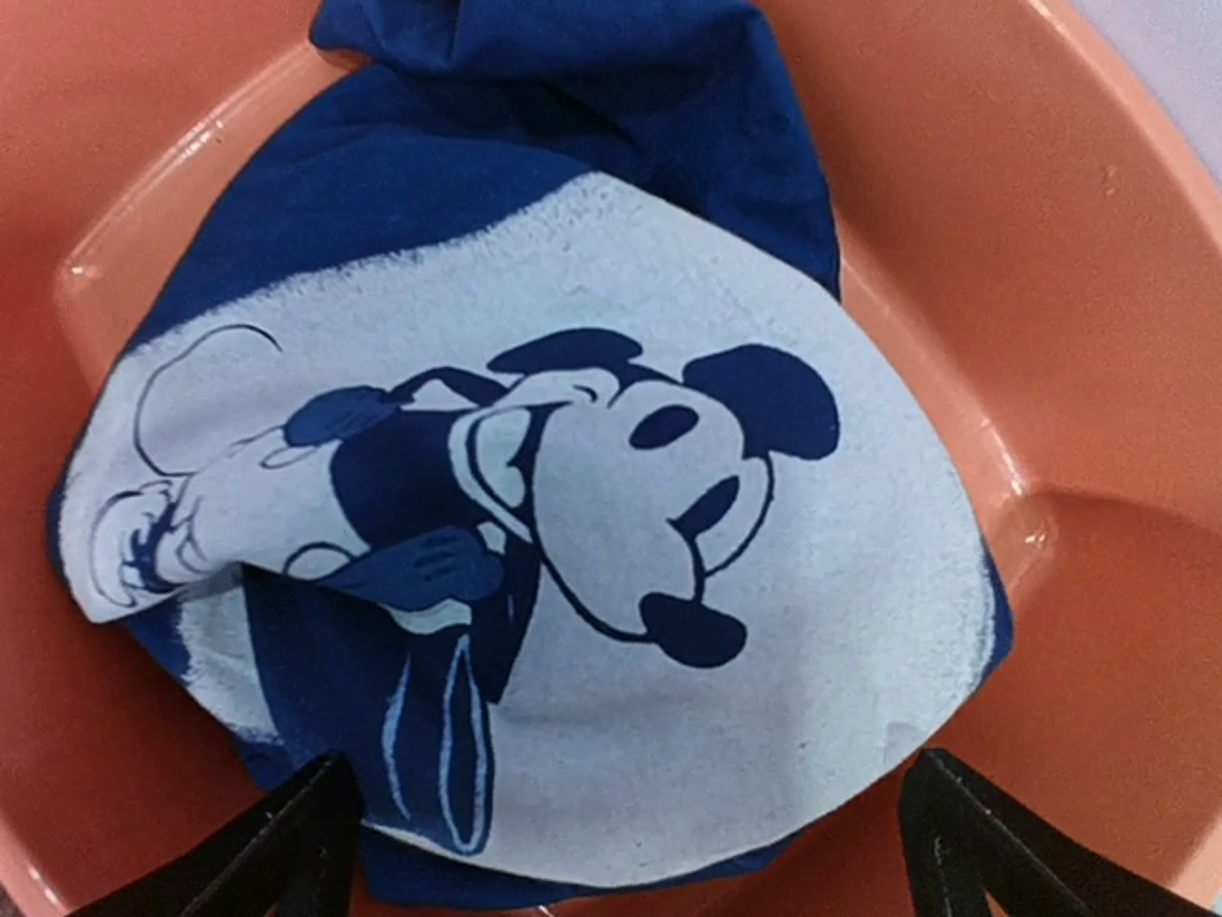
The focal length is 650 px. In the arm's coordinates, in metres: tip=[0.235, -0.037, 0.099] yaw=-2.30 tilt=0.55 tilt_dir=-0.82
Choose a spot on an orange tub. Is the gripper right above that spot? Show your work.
Orange tub: pixel (1033, 214)
Where the gripper would land: (630, 796)
Gap right in the image: about 0.103 m
Gap up in the image: about 0.116 m
Image right, in the arm's axes = (cos(yaw), sin(yaw)) = (cos(-2.30), sin(-2.30)) = (-0.666, -0.746)
Image up, in the arm's axes = (-sin(yaw), cos(yaw)) = (0.746, -0.666)
Move = gap right * image right + gap up * image up = 0.103 * (-0.666, -0.746) + 0.116 * (0.746, -0.666) = (0.018, -0.154) m
Goal = tip + move = (0.235, -0.037) + (0.018, -0.154) = (0.253, -0.191) m
Length of the move = sqrt(0.018^2 + (-0.154)^2) = 0.155 m
Lined up (within 0.02 m)? 0.155 >= 0.02, so no
